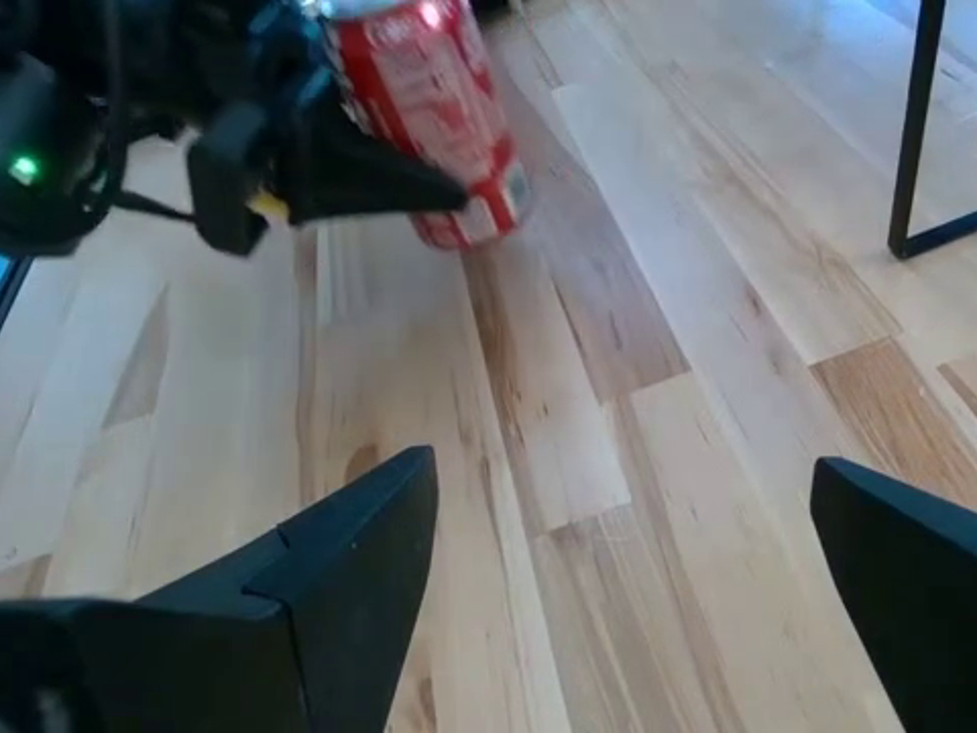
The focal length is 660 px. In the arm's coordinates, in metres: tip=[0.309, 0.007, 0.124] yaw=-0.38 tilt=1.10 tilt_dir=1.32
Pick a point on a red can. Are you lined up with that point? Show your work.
Red can: pixel (410, 58)
Spot straight below the gripper: (714, 701)
Offset right in the image: about -0.076 m
Offset up in the image: about 0.198 m
Image right, in the arm's axes = (cos(yaw), sin(yaw)) = (cos(-0.38), sin(-0.38)) = (0.929, -0.371)
Image up, in the arm's axes = (-sin(yaw), cos(yaw)) = (0.371, 0.929)
Move = offset right * image right + offset up * image up = -0.076 * (0.929, -0.371) + 0.198 * (0.371, 0.929) = (0.003, 0.212) m
Goal = tip + move = (0.309, 0.007) + (0.003, 0.212) = (0.312, 0.219) m
Length of the move = sqrt(0.003^2 + 0.212^2) = 0.212 m
Lined up (within 0.02 m)? 0.212 >= 0.02, so no
